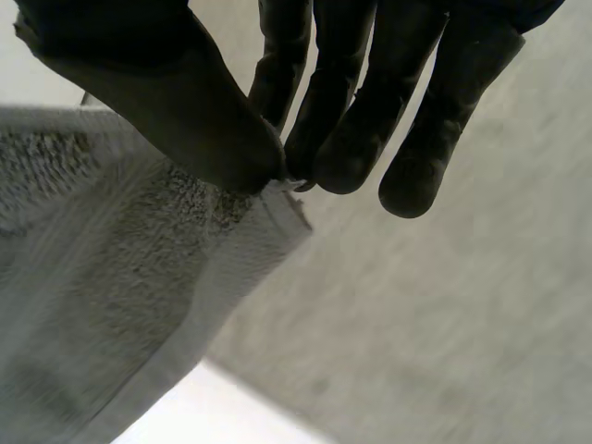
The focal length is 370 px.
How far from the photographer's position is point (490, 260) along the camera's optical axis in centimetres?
54.3

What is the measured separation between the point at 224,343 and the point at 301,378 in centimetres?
15.9

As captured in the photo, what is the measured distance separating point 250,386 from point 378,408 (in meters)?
0.226

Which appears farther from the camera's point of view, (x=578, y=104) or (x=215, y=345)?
(x=215, y=345)

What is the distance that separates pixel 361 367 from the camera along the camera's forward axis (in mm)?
592

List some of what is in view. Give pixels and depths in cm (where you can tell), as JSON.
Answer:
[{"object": "towel", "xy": [119, 277]}, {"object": "grey concrete wall", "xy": [462, 324], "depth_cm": 54.8}]

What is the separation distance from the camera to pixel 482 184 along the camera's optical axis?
1.822 ft

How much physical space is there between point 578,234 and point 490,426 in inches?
11.87

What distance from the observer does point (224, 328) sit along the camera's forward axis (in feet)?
2.243

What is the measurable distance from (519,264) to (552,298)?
0.061 meters

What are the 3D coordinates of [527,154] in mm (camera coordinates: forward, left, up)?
(534, -347, 96)

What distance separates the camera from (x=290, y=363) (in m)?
0.632

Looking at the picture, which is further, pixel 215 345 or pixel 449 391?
pixel 215 345

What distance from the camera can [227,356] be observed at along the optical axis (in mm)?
675

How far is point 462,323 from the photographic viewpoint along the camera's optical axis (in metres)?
0.548

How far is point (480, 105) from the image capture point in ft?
1.846

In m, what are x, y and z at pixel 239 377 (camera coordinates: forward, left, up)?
(0.661, 0.098, -0.289)
